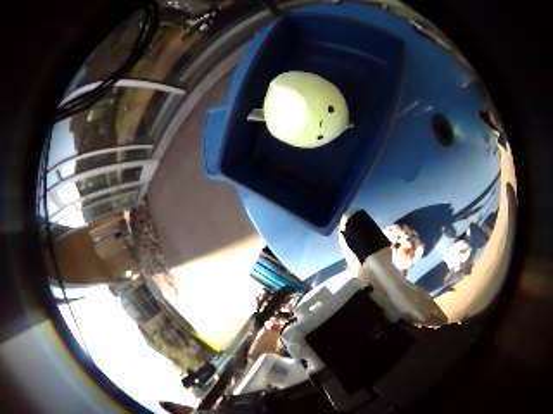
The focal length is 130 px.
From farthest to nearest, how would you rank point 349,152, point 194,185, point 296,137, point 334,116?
1. point 194,185
2. point 349,152
3. point 296,137
4. point 334,116

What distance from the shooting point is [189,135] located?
1.36m

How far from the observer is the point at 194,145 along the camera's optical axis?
4.479 feet

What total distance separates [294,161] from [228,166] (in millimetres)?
136

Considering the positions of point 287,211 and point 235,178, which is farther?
point 235,178

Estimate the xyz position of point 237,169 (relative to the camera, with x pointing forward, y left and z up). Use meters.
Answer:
(0.278, 0.084, 0.074)

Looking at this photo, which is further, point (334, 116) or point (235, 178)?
point (235, 178)

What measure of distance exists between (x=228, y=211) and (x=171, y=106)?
1.52 m

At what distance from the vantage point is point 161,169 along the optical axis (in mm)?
1876

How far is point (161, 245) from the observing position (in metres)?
3.06

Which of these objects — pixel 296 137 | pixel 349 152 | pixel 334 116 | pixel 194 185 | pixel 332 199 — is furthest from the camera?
pixel 194 185

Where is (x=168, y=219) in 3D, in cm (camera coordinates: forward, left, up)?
(222.4, 221.3, -33.5)

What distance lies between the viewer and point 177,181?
1.72 meters

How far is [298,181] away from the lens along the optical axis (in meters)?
0.28

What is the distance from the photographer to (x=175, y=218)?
2.04m

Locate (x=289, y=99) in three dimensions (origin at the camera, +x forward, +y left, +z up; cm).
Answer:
(13.2, -1.6, 12.6)

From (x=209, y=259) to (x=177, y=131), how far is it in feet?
6.65

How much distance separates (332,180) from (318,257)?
0.20m

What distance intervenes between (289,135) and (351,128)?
0.427 feet

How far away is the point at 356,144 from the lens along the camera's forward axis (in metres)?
0.21

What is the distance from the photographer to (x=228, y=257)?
1.67 m

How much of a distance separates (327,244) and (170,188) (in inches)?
99.26
